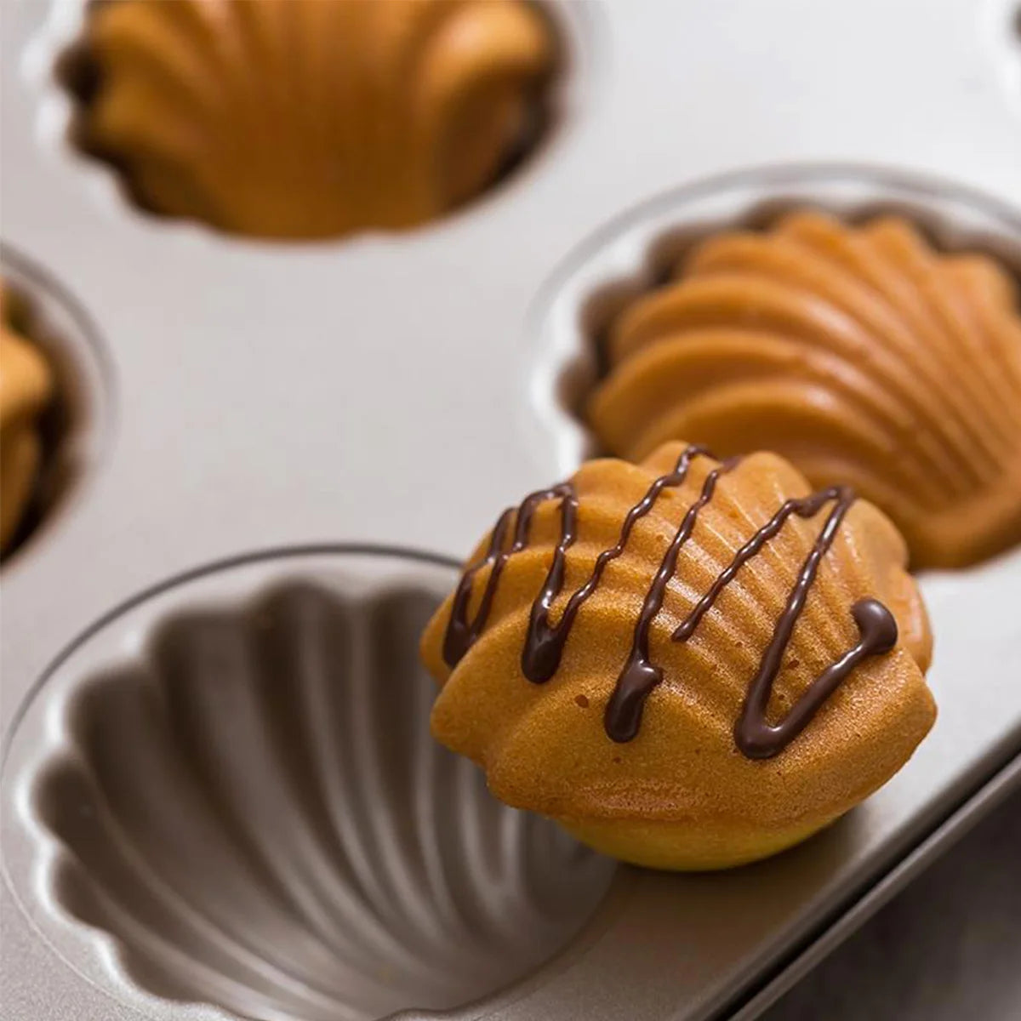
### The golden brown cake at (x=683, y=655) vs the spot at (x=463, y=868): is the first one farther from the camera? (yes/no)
no

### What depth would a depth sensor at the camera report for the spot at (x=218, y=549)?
The camera is separated from the spot at (x=218, y=549) by 37.0 centimetres.

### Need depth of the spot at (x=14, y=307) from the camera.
In this image, the depth of the spot at (x=14, y=307) is roughly 40.7 centimetres.

